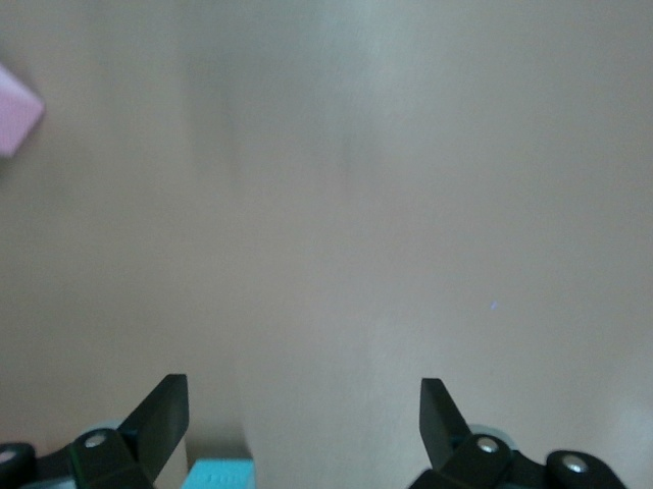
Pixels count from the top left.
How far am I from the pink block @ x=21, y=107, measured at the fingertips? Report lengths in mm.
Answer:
376 millimeters
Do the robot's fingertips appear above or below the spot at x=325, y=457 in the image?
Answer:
above
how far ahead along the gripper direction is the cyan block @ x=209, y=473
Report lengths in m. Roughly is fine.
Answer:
0.19 meters
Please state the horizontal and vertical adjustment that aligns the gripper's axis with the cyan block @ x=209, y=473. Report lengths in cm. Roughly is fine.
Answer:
left 10 centimeters, down 17 centimeters
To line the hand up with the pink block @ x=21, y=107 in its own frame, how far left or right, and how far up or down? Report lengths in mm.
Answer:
left 266 millimeters, up 172 millimeters
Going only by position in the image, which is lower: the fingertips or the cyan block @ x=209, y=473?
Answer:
the cyan block @ x=209, y=473
